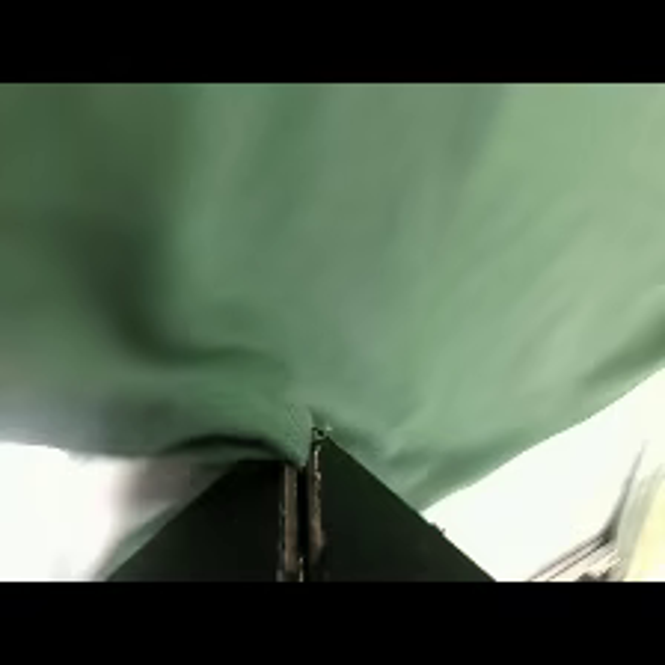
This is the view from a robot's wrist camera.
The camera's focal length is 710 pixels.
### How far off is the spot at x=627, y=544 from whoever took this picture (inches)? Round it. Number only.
28

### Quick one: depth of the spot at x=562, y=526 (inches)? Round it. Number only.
23

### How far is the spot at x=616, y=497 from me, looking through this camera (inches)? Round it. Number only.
26

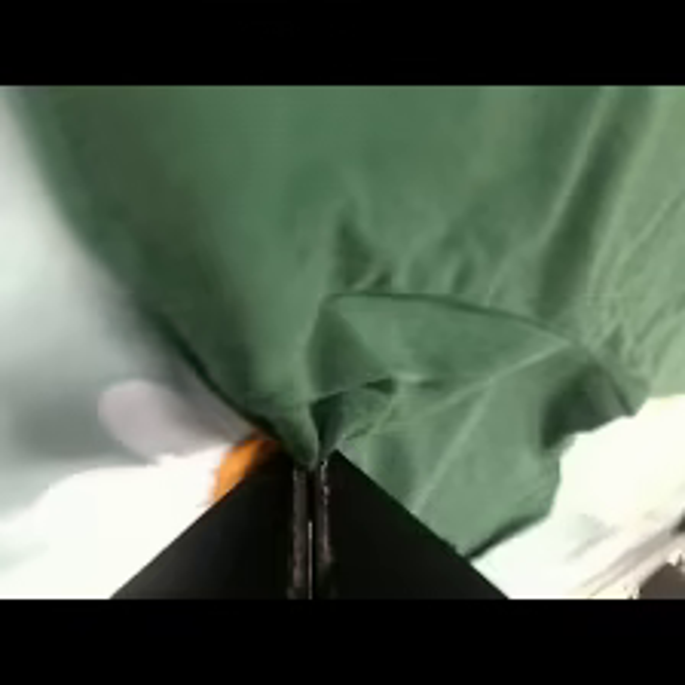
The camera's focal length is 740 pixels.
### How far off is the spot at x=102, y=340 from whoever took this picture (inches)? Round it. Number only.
5

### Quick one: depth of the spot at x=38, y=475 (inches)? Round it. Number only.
5

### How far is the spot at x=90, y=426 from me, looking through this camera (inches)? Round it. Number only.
5

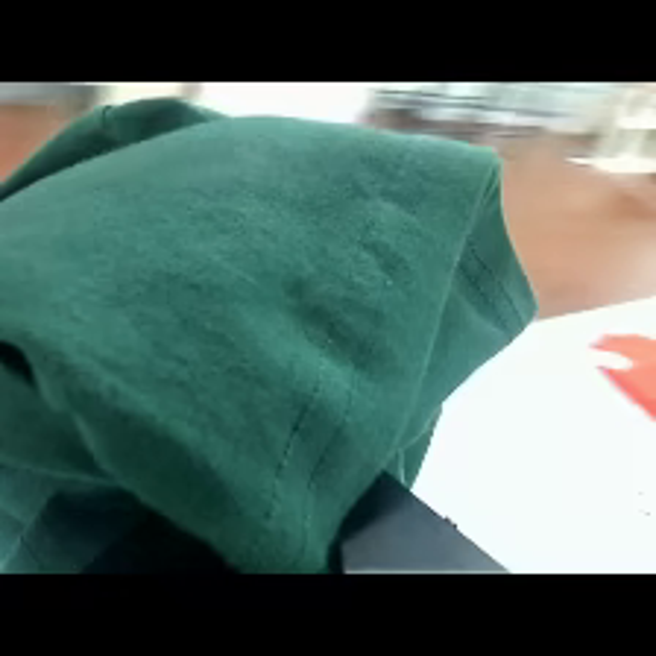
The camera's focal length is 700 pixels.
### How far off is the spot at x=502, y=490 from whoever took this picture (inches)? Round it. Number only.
37

